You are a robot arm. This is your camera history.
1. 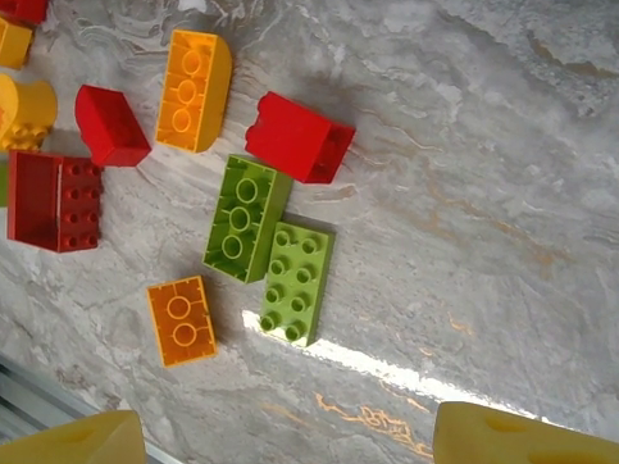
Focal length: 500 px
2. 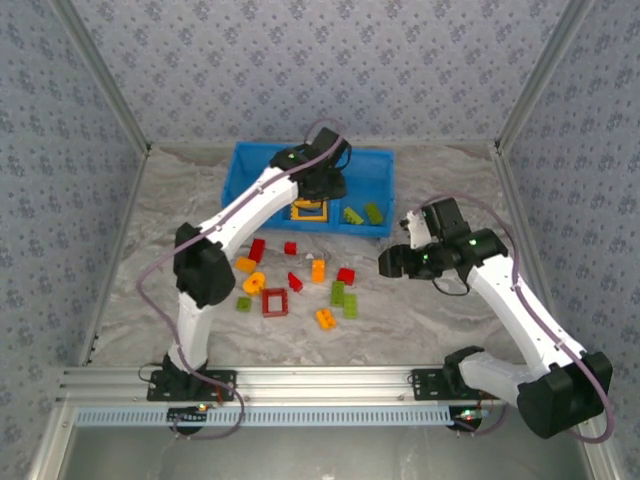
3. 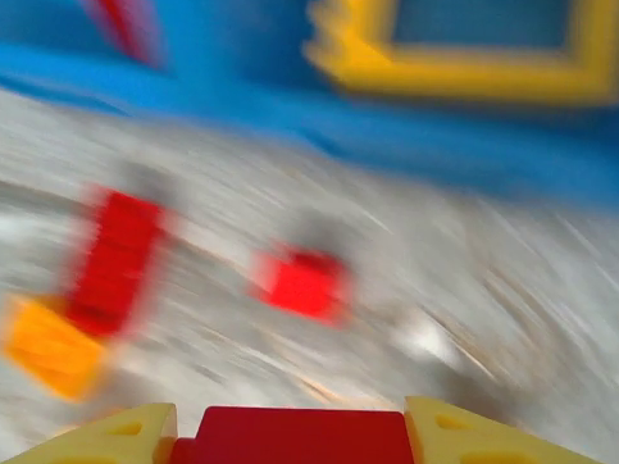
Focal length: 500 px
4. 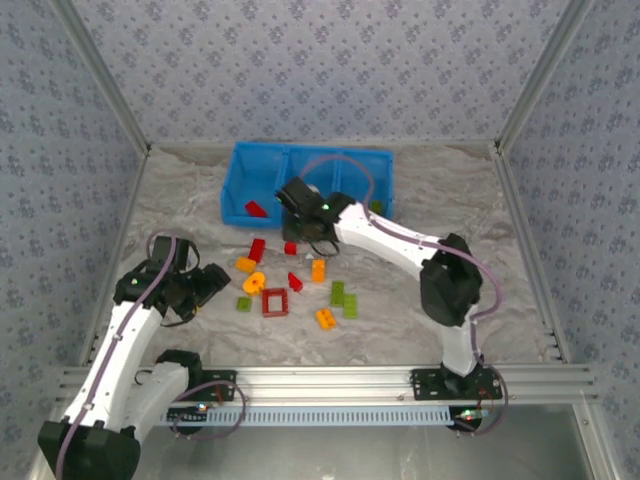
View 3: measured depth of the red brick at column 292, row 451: 3 inches
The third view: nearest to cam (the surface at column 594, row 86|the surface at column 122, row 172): the surface at column 594, row 86
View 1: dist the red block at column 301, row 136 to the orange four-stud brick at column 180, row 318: 5 inches
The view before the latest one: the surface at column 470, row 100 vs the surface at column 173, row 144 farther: the surface at column 173, row 144
